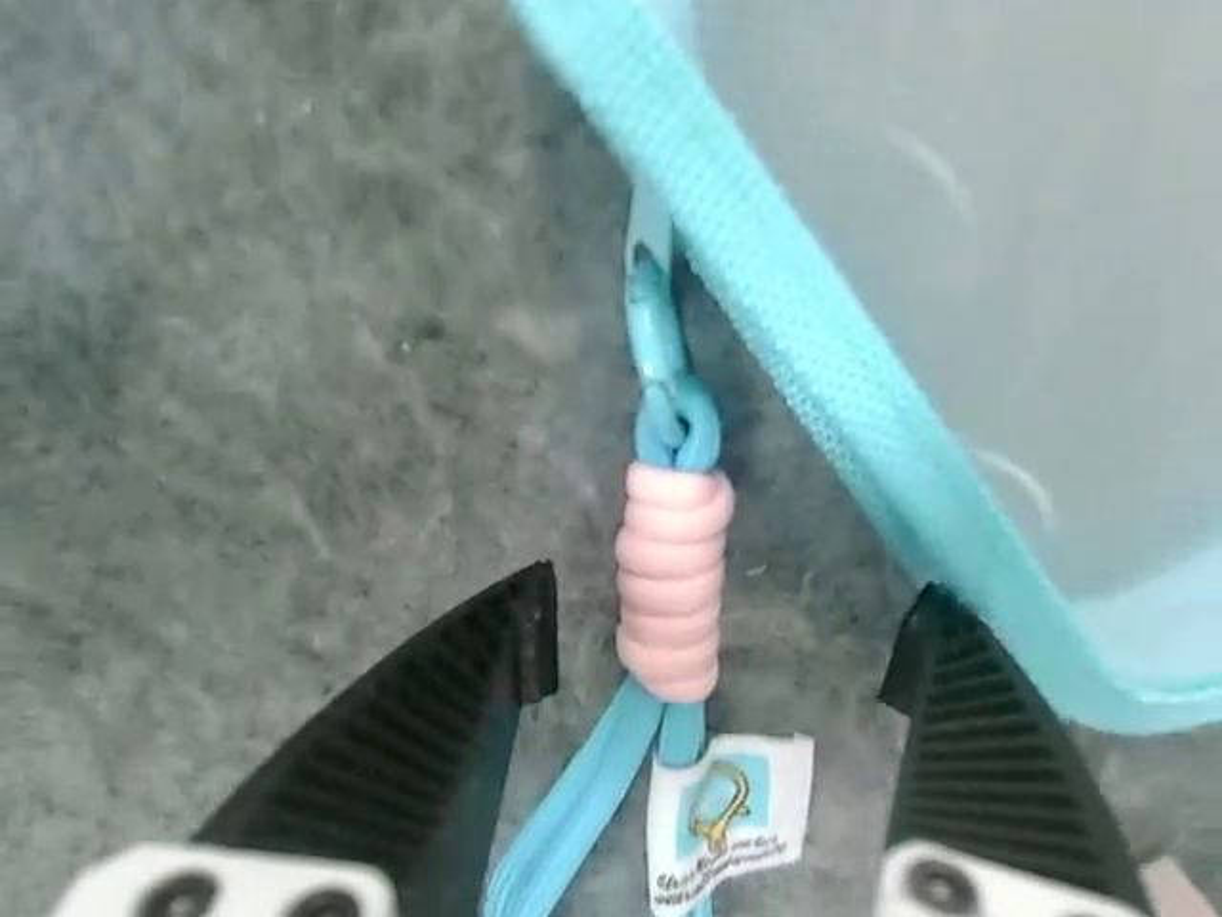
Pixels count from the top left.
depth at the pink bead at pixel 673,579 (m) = 0.121
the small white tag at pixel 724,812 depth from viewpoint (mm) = 149
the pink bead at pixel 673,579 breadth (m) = 0.015
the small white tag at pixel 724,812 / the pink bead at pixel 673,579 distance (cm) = 5.3
